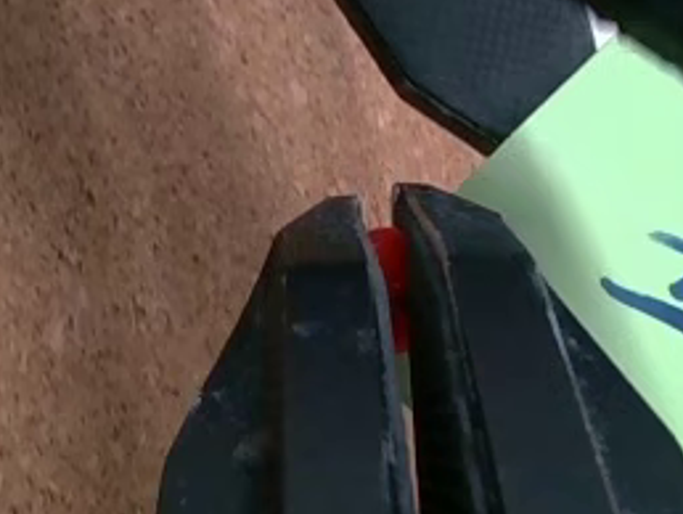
What's the camera depth reading for the surface at (454,96)? (Unit: cm)
13.3

Calculate the distance from the surface at (528,425) to the surface at (266,25). (Unit: cm)
17.5

How far away does the surface at (557,372) sit from the point where this was shot? (Unit: cm)
7.3

How far off is the surface at (213,245) from whoever took this picture? (Unit: cm)
19.8

distance camera the surface at (446,223)
(Unit: cm)
8.8

Is the surface at (266,25) further away from the camera than the surface at (303,475)? True or false?
true

Could you estimate how far the surface at (528,425) is from the camera? (Unit: cm)
6.9

